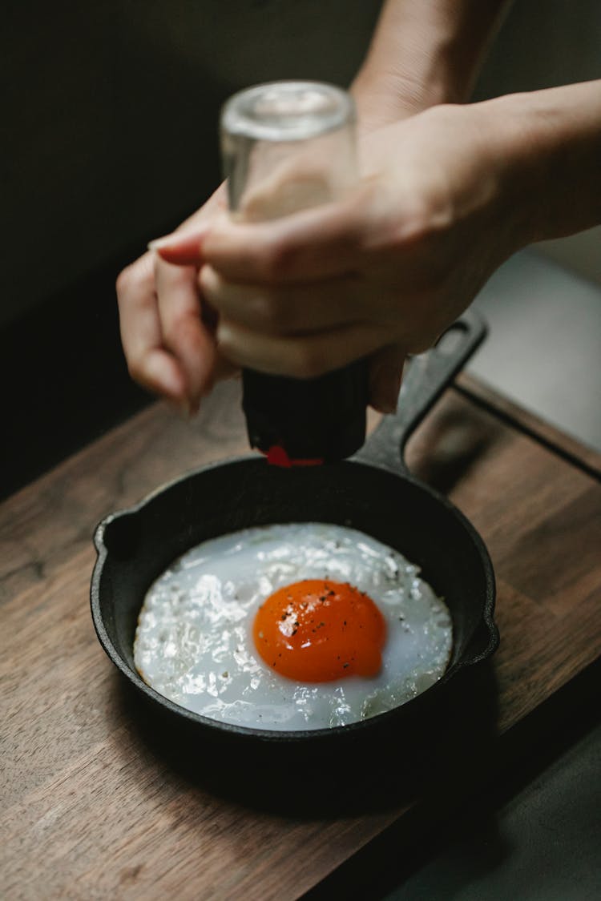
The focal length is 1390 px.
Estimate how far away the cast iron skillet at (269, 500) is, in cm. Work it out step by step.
Opposite edges: (96, 556), (486, 333)
Physical span ≈ 19.8 cm
Span in pixels = √((486 - 96)² + (556 - 333)²) = 449 px
Depth = focal length · physical span / span in pixels = 1390 · 19.8 / 449 = 61.3 cm
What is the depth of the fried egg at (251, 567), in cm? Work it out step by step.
Opposite edges: (134, 633), (451, 631)
Physical span ≈ 13.4 cm
Span in pixels = √((451 - 134)² + (633 - 631)²) = 317 px
Depth = focal length · physical span / span in pixels = 1390 · 13.4 / 317 = 58.8 cm
